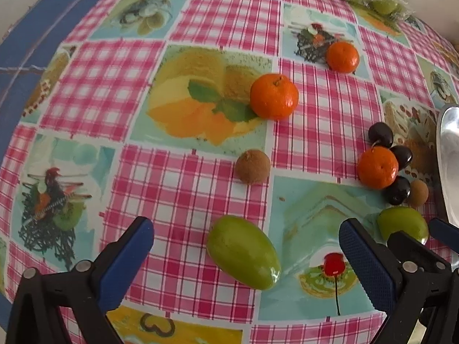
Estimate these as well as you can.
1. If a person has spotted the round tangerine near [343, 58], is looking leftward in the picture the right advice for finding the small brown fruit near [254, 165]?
yes
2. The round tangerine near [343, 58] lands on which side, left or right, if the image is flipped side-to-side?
left
